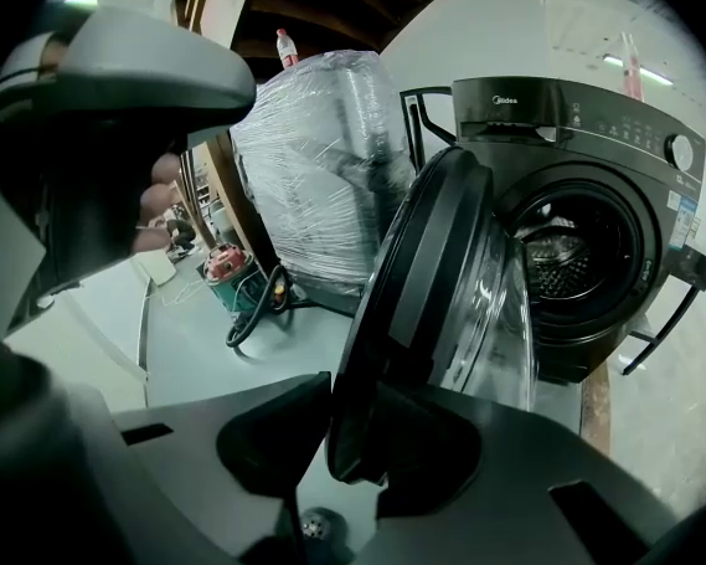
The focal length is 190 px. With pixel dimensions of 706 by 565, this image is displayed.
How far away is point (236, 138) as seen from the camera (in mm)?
617

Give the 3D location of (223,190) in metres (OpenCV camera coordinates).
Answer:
(-0.808, -0.578, 0.975)

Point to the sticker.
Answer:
(684, 221)

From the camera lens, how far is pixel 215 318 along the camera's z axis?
123.5 centimetres

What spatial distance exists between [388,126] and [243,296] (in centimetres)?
107.2

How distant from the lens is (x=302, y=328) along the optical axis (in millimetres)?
997

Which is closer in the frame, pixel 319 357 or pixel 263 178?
pixel 263 178

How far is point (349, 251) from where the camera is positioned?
0.702m

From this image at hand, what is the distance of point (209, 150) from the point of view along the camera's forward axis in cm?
82.1

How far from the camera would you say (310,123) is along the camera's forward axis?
0.477 m

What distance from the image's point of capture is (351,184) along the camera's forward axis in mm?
559

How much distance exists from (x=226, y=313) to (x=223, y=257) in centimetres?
53.7

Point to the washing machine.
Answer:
(597, 301)

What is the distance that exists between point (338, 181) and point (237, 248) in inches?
31.59

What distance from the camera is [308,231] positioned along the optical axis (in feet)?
2.395

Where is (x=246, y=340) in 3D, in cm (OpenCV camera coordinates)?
(-63.5, 34.7, 100.5)

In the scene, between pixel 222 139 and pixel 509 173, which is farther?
pixel 222 139

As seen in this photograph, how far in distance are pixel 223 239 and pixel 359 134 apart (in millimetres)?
1470

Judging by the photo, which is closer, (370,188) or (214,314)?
(370,188)
